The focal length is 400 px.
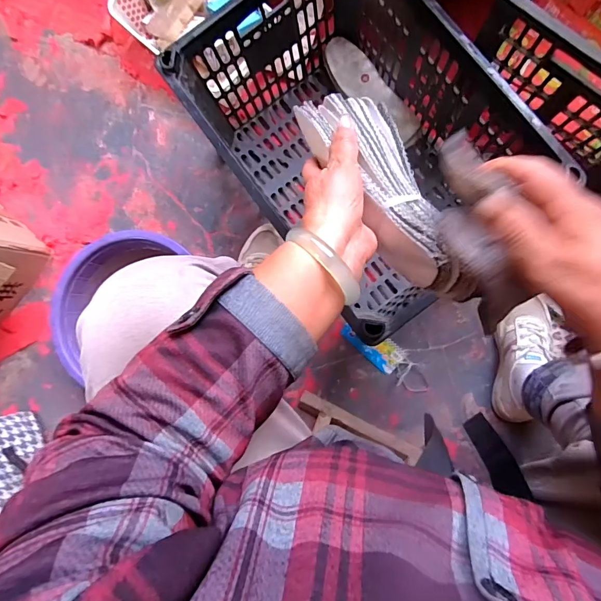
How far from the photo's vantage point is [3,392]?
88.3cm

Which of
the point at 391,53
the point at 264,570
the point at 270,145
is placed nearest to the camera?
the point at 264,570

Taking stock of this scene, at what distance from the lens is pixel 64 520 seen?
20.0 centimetres

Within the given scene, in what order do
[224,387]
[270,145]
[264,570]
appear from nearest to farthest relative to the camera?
[264,570] → [224,387] → [270,145]

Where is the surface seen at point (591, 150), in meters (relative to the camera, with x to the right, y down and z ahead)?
(0.498, -0.258, 0.650)

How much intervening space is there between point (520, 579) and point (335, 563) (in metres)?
0.093

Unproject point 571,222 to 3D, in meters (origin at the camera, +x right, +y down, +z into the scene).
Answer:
(0.160, -0.046, 0.226)

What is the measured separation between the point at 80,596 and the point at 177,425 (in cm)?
11.3

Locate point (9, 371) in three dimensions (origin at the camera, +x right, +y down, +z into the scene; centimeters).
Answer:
(-60.9, 14.5, 87.7)

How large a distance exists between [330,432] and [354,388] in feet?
1.141

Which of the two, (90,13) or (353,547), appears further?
(90,13)

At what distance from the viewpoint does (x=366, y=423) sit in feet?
2.453

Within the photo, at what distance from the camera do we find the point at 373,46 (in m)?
0.693

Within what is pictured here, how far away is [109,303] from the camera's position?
32.5 cm

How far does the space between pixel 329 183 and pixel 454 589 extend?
0.261 m

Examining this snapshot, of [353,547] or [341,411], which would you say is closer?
[353,547]

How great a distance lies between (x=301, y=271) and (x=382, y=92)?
0.589 meters

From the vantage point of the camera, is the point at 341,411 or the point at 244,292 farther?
the point at 341,411

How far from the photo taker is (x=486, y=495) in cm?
24.8

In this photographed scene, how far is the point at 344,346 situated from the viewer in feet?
2.551

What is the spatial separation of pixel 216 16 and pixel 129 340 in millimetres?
475

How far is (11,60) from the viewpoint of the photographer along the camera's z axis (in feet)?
2.881

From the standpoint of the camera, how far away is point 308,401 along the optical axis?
29.90 inches
